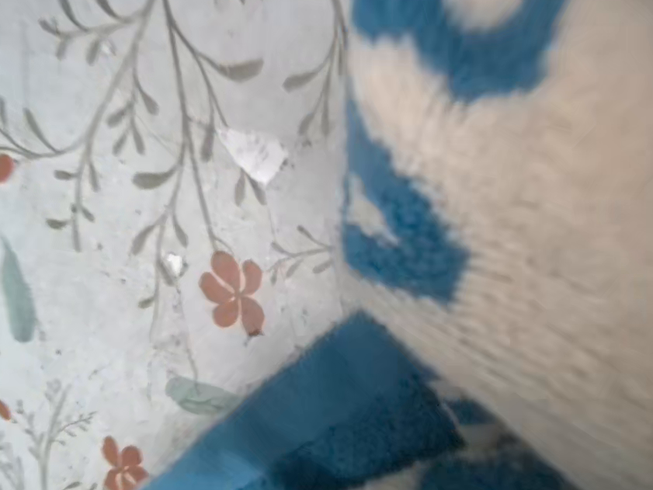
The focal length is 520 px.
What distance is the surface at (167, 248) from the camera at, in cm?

12.5 centimetres, roughly.

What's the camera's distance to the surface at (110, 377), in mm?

About 138 millimetres.

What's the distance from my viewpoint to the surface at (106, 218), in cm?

13.0 centimetres or so.

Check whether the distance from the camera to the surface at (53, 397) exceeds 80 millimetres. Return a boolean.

True

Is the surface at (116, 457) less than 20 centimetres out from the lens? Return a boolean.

True

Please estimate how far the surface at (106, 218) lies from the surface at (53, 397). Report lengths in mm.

Looks like 56 millimetres.

